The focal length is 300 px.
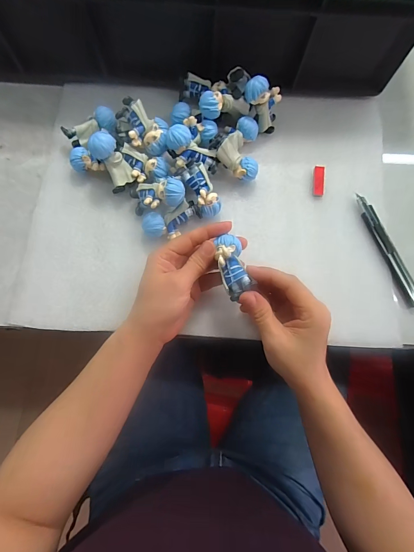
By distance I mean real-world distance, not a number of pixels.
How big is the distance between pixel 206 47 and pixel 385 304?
0.347 m

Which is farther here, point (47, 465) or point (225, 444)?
point (225, 444)

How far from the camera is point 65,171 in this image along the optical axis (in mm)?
351

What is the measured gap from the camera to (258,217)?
34.7 cm

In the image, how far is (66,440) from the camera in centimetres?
25.6

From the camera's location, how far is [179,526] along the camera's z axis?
1.267 feet

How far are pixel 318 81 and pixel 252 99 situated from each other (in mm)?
111

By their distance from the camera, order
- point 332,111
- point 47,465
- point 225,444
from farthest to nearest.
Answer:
point 225,444 → point 332,111 → point 47,465

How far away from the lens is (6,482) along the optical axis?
0.791 ft

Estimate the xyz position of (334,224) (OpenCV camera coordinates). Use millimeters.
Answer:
(148, -60, 346)

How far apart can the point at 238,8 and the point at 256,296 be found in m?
0.292

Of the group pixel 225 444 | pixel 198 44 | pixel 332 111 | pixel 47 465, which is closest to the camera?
pixel 47 465

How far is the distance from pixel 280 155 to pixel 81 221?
0.825 feet

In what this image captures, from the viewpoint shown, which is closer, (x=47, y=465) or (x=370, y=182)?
(x=47, y=465)

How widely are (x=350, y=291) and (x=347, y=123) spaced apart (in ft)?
0.727

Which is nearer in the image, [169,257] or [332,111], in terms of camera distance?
[169,257]

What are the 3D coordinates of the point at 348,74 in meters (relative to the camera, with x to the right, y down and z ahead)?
(0.178, -0.252, 0.371)

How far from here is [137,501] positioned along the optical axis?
1.288 feet

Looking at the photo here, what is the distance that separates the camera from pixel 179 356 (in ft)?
1.672

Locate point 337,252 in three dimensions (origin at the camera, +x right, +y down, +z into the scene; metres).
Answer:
(0.147, -0.027, 0.335)

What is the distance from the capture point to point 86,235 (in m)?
0.335

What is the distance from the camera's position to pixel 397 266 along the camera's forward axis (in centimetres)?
32.9

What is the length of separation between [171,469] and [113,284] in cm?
28.2
